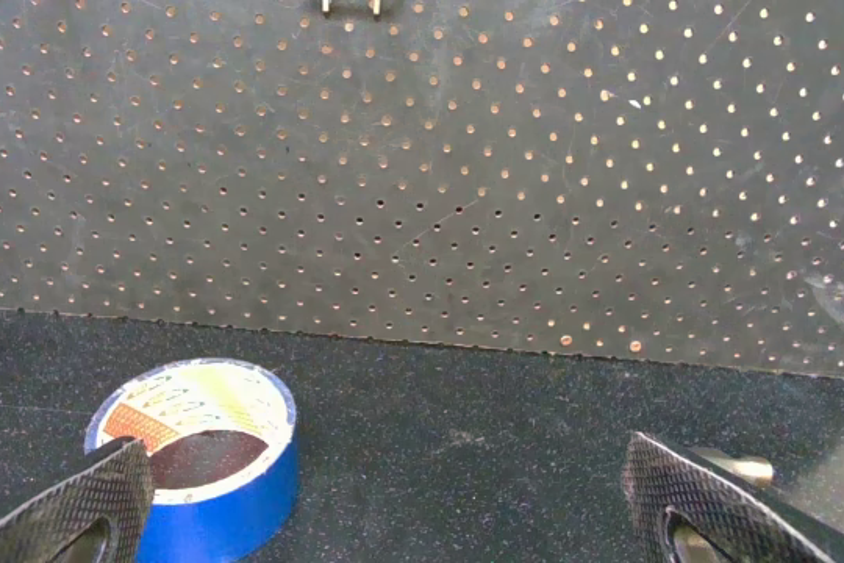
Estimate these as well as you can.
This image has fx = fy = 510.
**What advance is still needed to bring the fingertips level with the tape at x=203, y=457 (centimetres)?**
10.8 cm in the pointing direction.

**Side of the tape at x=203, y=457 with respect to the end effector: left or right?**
I'd say left.

